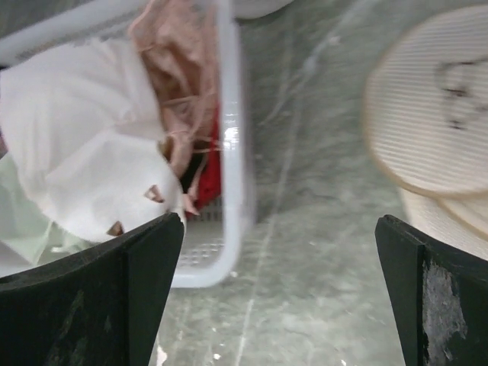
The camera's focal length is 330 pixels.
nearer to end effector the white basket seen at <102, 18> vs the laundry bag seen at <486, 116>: The laundry bag
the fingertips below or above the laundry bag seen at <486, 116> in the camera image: Below
